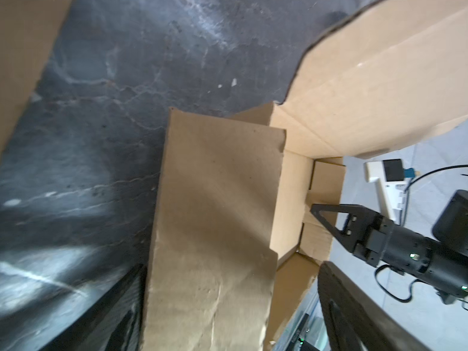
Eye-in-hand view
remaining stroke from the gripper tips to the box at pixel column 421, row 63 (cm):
2
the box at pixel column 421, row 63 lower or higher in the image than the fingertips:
higher
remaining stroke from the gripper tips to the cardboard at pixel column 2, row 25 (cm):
1
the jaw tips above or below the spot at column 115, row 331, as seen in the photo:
above
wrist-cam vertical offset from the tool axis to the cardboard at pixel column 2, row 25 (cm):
9 up
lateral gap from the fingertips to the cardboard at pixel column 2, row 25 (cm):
7 to the left
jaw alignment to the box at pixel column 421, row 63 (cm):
7 to the right; 8 up
